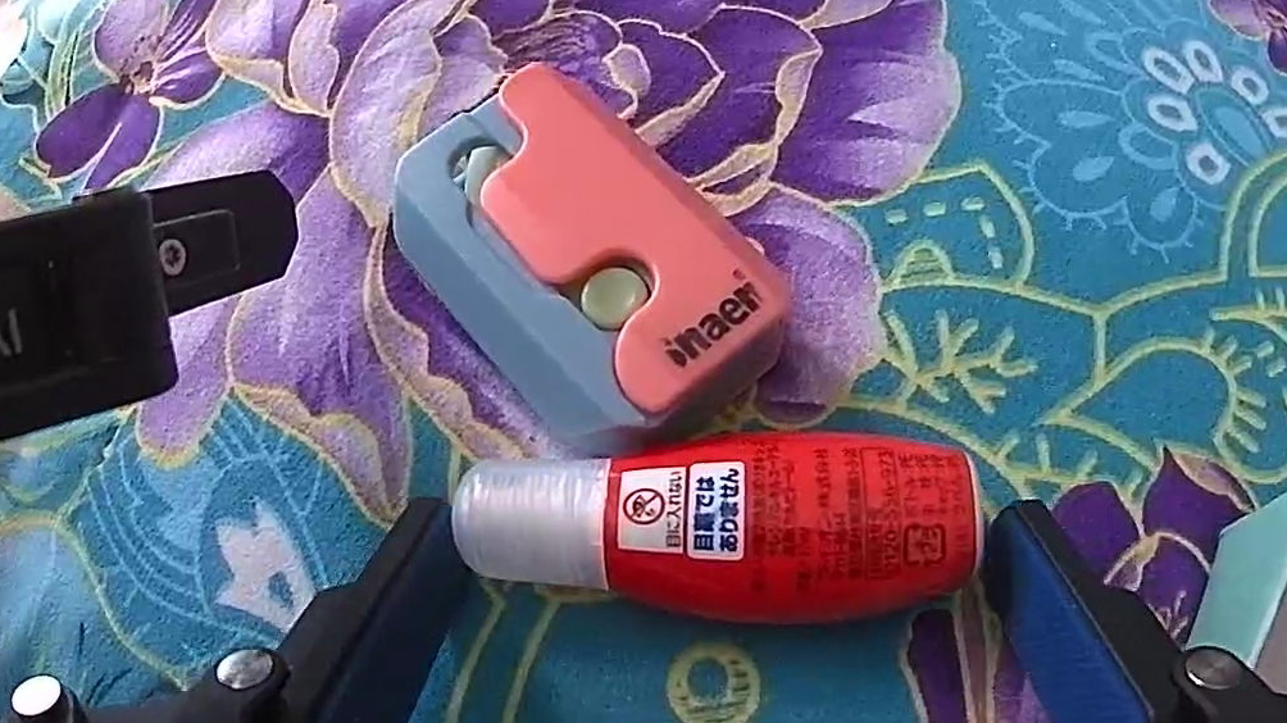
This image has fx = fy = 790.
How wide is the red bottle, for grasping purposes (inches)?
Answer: 1.0 inches
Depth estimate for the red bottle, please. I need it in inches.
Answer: 4.1 inches
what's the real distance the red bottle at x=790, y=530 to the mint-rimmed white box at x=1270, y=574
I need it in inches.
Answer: 2.8 inches
